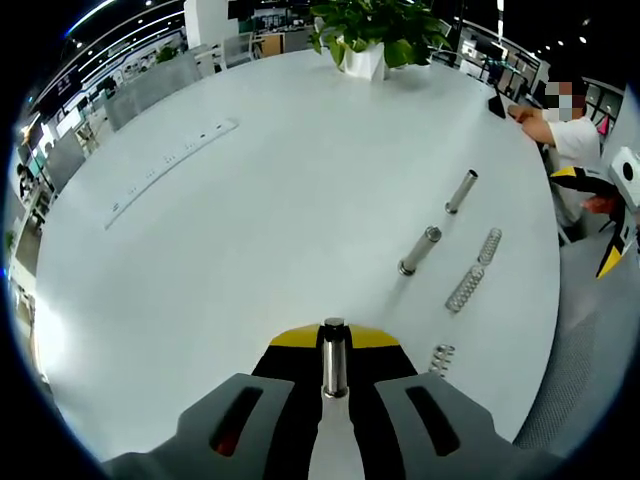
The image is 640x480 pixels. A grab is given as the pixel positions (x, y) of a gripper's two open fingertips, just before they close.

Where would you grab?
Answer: [[388, 251], [444, 255]]

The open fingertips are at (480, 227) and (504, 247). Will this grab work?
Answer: Yes

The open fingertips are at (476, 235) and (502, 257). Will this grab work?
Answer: Yes

